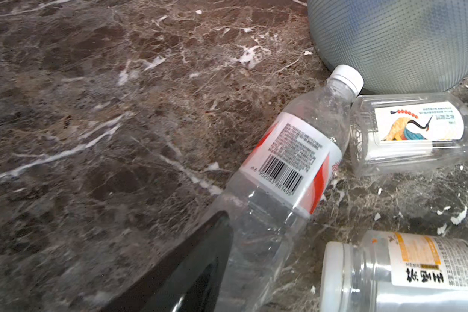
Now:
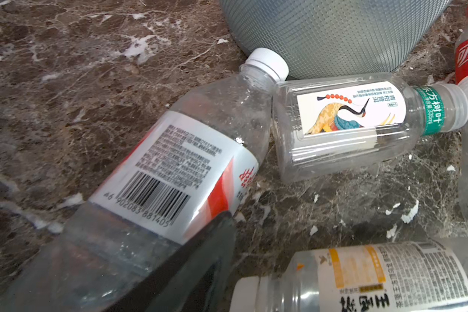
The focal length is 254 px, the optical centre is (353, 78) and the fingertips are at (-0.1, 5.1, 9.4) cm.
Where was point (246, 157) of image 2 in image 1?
[336, 152]
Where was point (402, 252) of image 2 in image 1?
[453, 245]
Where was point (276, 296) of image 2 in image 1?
[355, 259]
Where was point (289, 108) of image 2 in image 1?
[367, 117]
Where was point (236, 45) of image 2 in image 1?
[318, 57]
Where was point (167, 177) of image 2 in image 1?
[288, 161]
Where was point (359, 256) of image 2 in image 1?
[419, 242]
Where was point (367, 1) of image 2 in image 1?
[433, 28]
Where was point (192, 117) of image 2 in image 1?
[301, 118]
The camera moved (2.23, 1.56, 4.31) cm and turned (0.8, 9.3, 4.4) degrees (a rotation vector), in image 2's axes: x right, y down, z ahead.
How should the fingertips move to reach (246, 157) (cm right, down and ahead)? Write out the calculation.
In image 1: (336, 152)
Lens distortion: small
Corrected for the turn = (336, 152) rotated by (-0.8, -9.3, -4.4) degrees = (300, 160)
Disparity in x = 300 − 246 = 54 px
Pixels from centre = 300 − 353 = -53 px
Depth = (focal length × move right − pixels from centre × move ahead) / disparity = (254 × 2.23 − (-53) × 4.31) / 54 = (566.42 − (-228.43)) / 54 = 794.85 / 54 = 14.7 cm
Right of the camera ≈ -6.2 cm
Down from the camera ≈ 4.3 cm
Offset = (right, down, depth) − fingertips = (-6.2, 4.3, 14.7) − (-0.1, 5.1, 9.4) = (-6.1, -0.8, 5.3) cm
Would the fingertips close on that exact spot? no
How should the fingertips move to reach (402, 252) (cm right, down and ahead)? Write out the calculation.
In image 1: (453, 245)
Lens distortion: small
Corrected for the turn = (453, 245) rotated by (-0.8, -9.3, -4.4) degrees = (420, 235)
Disparity in x = 420 − 402 = 18 px
Pixels from centre = 420 − 353 = 67 px
Depth = (focal length × move right − pixels from centre × move ahead) / disparity = (254 × 2.23 − 67 × 4.31) / 18 = (566.42 − 288.77) / 18 = 277.65 / 18 = 15.4 cm
Right of the camera ≈ 2.9 cm
Down from the camera ≈ 9.9 cm
Offset = (right, down, depth) − fingertips = (2.9, 9.9, 15.4) − (-0.1, 5.1, 9.4) = (3.0, 4.8, 6.0) cm
Would the fingertips close on that exact spot? no
